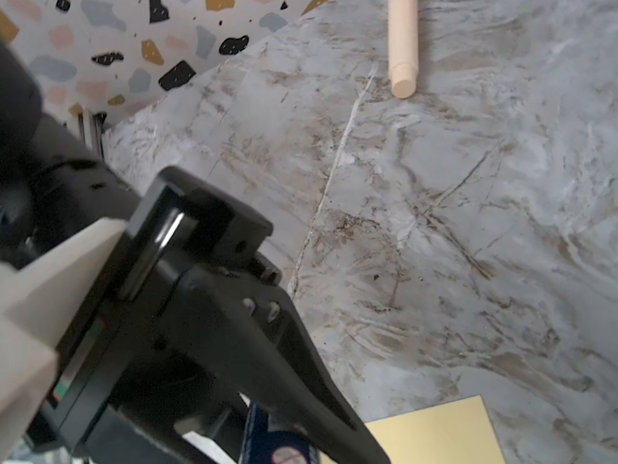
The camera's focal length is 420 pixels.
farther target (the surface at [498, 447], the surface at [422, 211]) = surface at [422, 211]
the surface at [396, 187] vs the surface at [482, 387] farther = surface at [396, 187]
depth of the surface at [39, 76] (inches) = 23.7
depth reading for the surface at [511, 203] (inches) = 15.4
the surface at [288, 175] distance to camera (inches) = 18.8
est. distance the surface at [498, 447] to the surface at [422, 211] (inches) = 7.7
